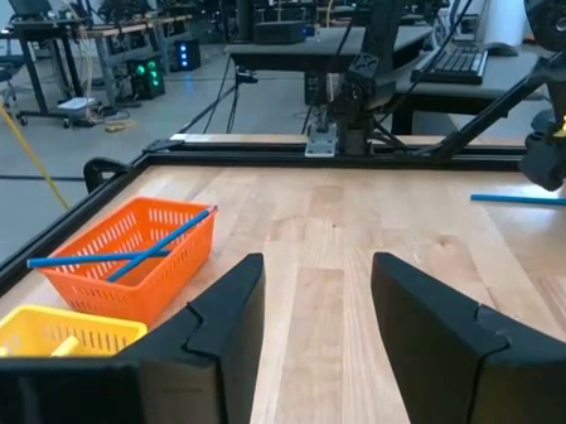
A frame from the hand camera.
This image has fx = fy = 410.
fingertips to the blue pen @ (203, 213) under 80cm?
Answer: yes
Which way, and how far, should the hand shift sideways to be centered on the orange tray @ (134, 299) in centimetres? Leave out the unit. Positive means left.
Answer: 13.7
Which way in the onboard image, up or down, gets the tool pointing at the orange tray @ (134, 299)?
Answer: down
Is the orange tray @ (134, 299) beyond where the jaws end up after a 9.3cm advance along their pointing direction?
Answer: yes
